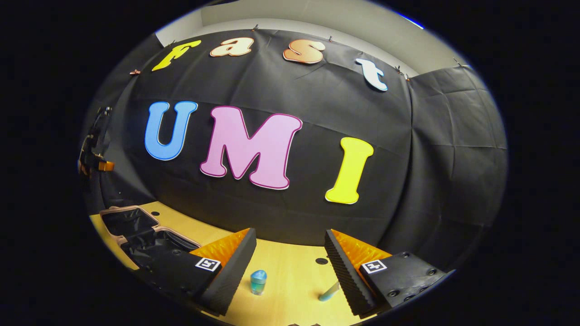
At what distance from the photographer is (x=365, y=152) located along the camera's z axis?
556mm

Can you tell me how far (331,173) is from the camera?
0.550 m

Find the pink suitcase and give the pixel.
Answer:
[132,227]

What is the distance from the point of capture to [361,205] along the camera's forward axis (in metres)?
0.581

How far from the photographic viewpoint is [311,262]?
489mm

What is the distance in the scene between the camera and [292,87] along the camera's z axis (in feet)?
1.684

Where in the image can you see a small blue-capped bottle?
(258,281)

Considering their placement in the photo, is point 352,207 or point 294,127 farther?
point 352,207

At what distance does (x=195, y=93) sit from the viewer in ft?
1.500

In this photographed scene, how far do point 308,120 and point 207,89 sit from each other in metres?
0.473

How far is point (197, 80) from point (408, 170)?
1180 millimetres

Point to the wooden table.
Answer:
[290, 280]

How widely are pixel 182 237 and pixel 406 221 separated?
101.3 centimetres

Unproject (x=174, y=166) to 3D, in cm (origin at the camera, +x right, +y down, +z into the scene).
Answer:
(-53.2, -0.2, 50.0)

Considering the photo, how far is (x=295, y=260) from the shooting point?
0.497m

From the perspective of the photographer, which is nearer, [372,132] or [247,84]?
[247,84]

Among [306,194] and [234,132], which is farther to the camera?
[306,194]

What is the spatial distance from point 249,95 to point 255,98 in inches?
1.32

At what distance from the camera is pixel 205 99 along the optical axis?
47.3 centimetres

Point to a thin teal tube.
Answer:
(328, 292)

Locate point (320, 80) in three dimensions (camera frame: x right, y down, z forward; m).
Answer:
(0.128, -0.435, 0.523)
